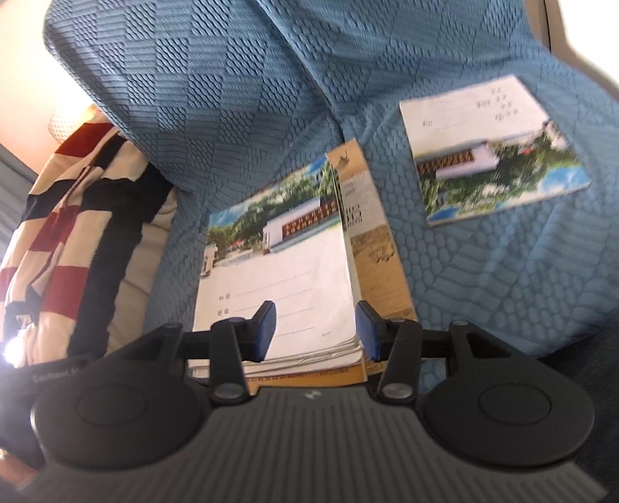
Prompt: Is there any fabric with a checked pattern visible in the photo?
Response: Yes, a fabric with a checked pattern is visible on the left side.

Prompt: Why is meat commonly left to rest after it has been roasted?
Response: Resting allows the juices to settle within the meat, so that fewer are lost when it is carved.

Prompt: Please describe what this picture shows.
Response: The picture shows a black two-fingered gripper in front of a stack of paper booklets with scenic covers on a textured blue cover, with a similar booklet lying apart on the right and a checked fabric on the left.

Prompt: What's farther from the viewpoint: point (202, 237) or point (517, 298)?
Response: Point (202, 237).

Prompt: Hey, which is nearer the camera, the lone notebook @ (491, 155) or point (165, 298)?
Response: The lone notebook @ (491, 155).

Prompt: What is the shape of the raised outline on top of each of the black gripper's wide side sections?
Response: The raised outline on each side section is round.

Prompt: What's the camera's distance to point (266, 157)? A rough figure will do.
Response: 45 cm.

